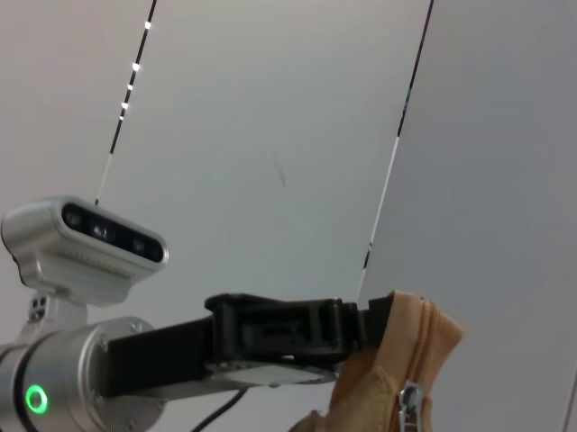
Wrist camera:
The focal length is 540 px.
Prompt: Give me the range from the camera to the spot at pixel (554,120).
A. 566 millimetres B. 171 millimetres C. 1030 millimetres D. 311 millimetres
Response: A.

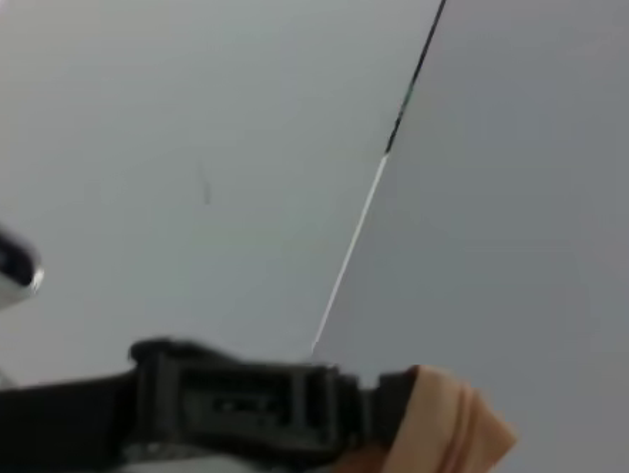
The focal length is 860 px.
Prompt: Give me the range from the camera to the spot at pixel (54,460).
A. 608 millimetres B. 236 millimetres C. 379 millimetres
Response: B.

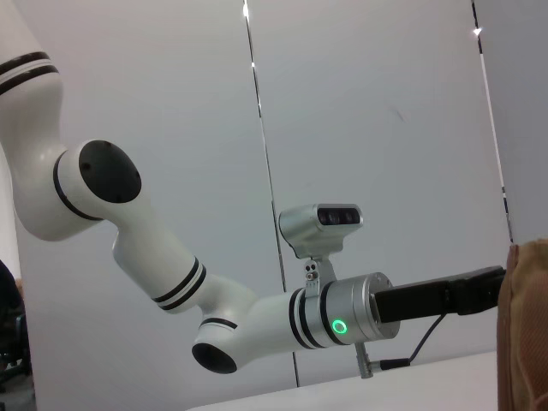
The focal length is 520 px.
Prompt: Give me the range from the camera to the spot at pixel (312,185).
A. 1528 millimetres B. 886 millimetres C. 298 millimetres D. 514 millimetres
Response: B.

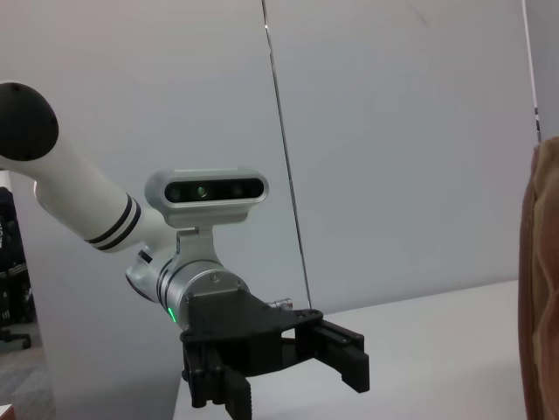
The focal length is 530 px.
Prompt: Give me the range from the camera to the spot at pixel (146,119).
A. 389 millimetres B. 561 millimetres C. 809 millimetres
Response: C.

